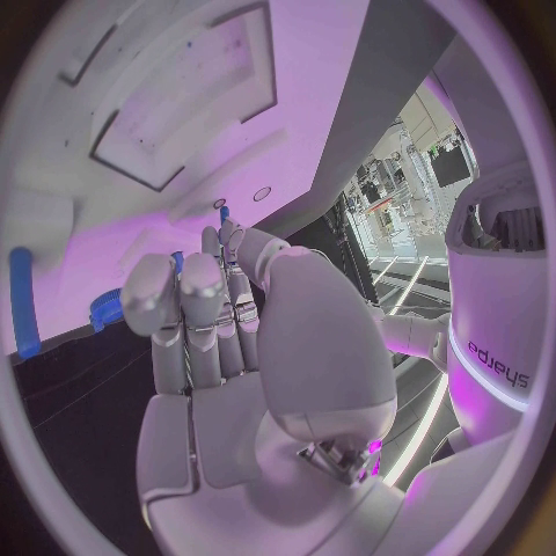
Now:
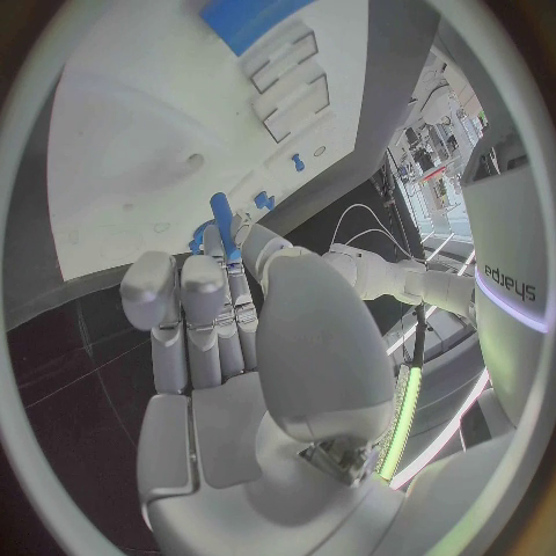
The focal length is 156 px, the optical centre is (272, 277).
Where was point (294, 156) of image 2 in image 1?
[220, 204]
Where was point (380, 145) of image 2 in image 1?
[340, 183]
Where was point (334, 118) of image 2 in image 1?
[287, 145]
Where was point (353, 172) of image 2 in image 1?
[306, 212]
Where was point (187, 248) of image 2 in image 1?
[92, 320]
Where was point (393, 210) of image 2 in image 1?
[345, 247]
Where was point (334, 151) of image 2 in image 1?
[284, 192]
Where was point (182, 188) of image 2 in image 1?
[42, 275]
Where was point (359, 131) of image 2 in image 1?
[320, 167]
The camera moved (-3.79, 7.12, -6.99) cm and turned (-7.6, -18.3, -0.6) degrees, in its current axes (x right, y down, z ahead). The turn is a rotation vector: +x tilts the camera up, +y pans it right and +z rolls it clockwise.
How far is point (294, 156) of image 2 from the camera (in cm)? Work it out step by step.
Same point in image 1: (220, 204)
Lens distortion: too large to triangulate
Depth by eye ≈ 20.3 cm
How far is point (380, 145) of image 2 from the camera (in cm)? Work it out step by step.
Same point in image 1: (340, 183)
Lens distortion: too large to triangulate
Depth by eye ≈ 29.6 cm
